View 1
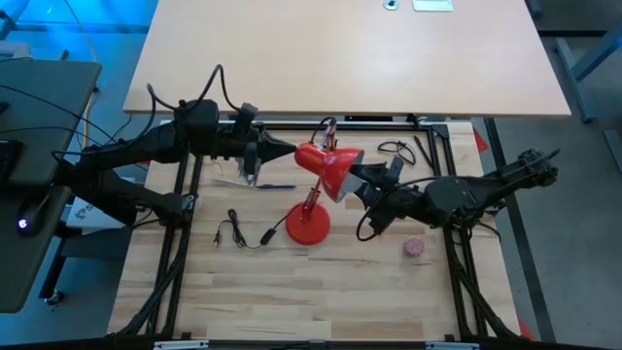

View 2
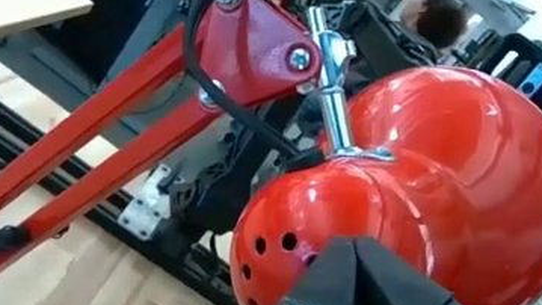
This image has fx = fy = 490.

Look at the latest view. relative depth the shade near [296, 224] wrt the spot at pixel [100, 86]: -231.7 centimetres
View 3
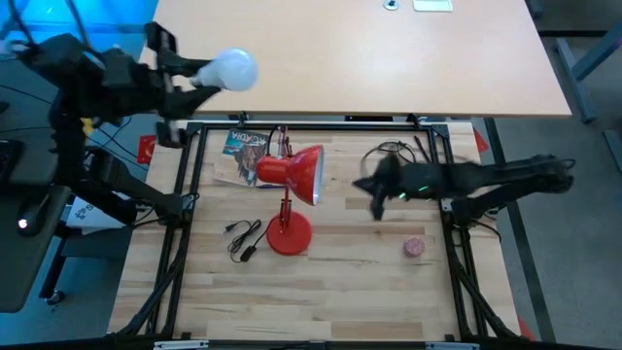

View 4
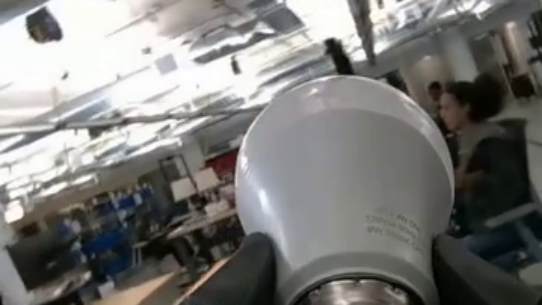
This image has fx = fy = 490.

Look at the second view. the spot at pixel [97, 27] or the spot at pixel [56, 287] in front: the spot at pixel [56, 287]
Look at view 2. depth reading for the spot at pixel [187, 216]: 67.2 centimetres
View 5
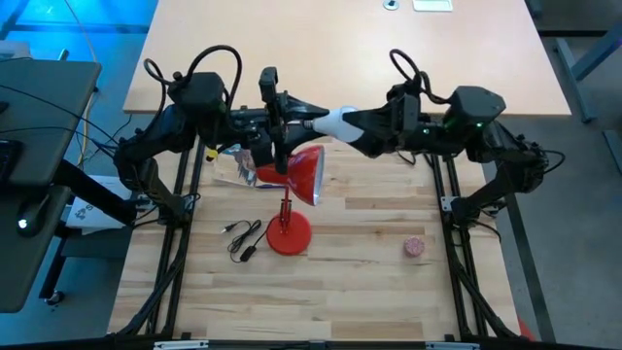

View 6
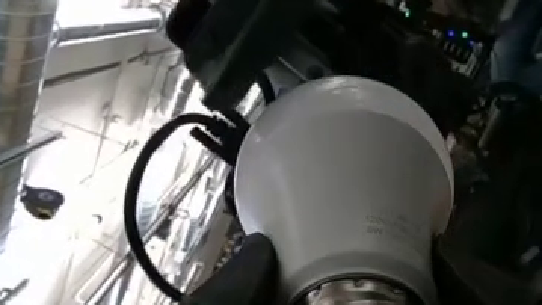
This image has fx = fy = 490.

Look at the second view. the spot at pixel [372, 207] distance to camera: 14.2 centimetres
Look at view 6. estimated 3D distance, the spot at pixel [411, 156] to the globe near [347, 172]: 1.7 centimetres
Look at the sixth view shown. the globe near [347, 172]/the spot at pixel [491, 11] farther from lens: the spot at pixel [491, 11]
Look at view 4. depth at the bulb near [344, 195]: 9.6 centimetres
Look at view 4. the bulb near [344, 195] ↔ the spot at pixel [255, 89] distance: 572.6 centimetres
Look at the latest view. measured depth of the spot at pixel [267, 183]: 11.0 centimetres
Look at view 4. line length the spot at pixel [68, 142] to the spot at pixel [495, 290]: 577.0 centimetres
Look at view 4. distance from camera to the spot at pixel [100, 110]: 561.5 centimetres
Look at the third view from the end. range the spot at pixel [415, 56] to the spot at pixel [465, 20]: 70.0 centimetres
